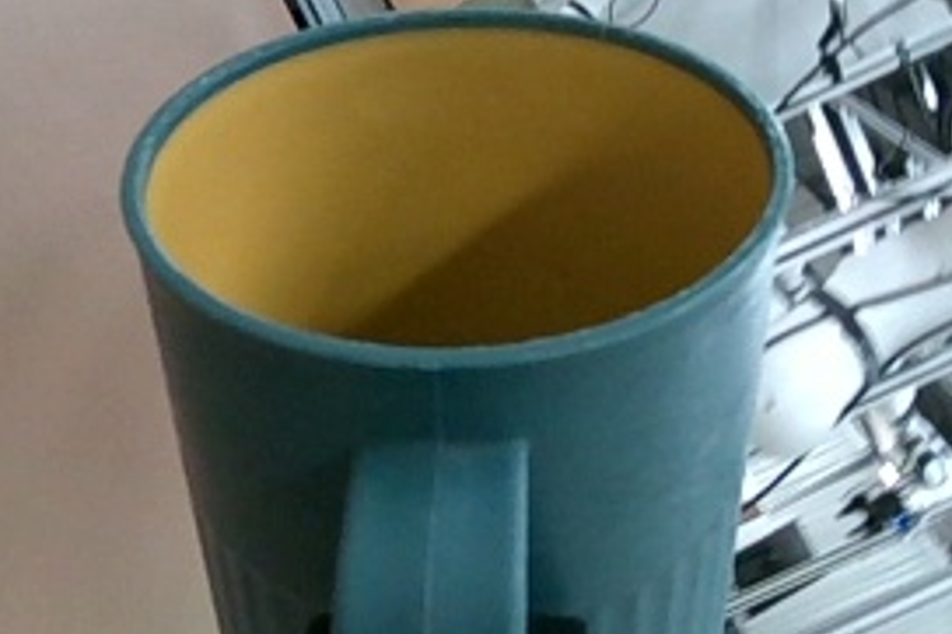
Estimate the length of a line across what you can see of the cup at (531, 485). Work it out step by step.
True size ~ 6.4 cm
Edge pixels: (207, 558), (743, 438)
Size in the image = sqrt((743 - 207)**2 + (558 - 438)**2) = 549 px
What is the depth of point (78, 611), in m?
0.568
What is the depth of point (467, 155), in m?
0.198
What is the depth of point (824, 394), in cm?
122.2
